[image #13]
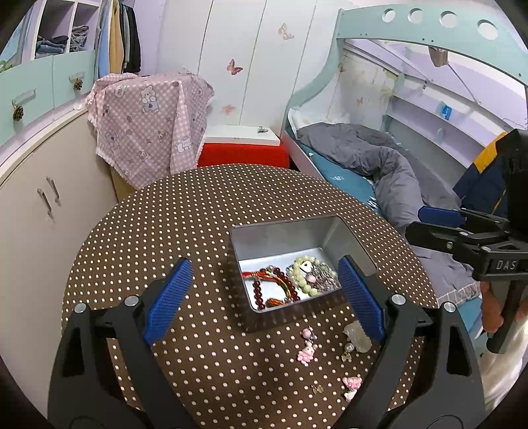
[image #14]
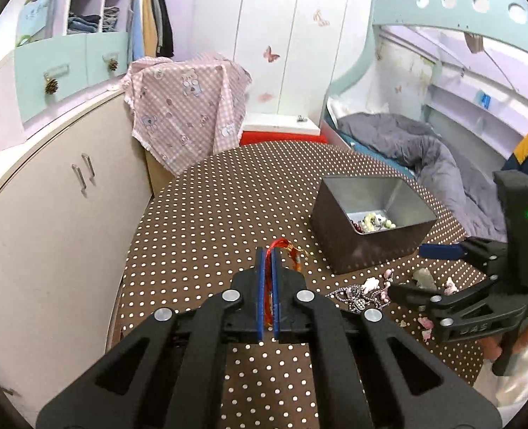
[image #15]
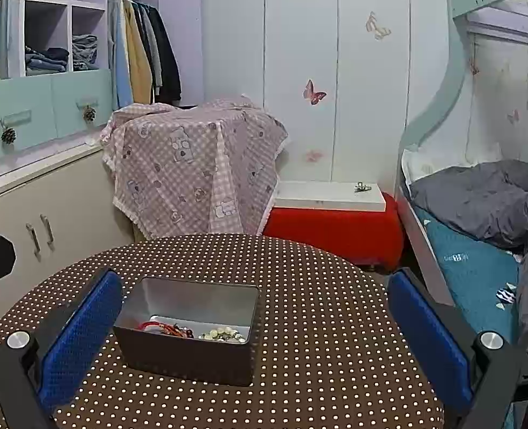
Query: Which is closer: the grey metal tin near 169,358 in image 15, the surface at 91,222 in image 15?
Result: The grey metal tin near 169,358 in image 15
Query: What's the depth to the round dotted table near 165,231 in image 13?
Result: 10.4 in
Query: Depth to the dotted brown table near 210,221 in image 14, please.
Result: 10.6 in
